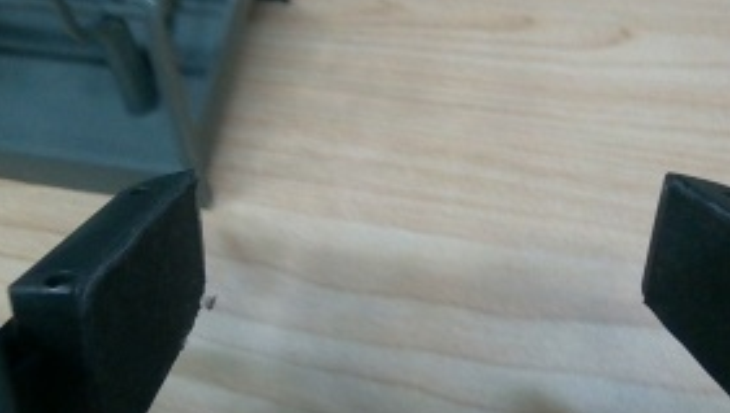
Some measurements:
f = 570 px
> Say which is nearer to the lens: the spot at (92,333) or the spot at (115,68).
spot at (92,333)
> Say which is nearer to the lens: the spot at (718,315) or the spot at (367,133).
spot at (718,315)
> Say which is nearer to the lens: the spot at (357,175) or the spot at (193,240).
spot at (193,240)
> Range to the spot at (528,351)? (Unit: millimeters) Leave out the unit.
127
> Find the real distance, not the image one, between the spot at (528,351) and the spot at (718,315). (Unit: millimeters) Leave out the unit.
53
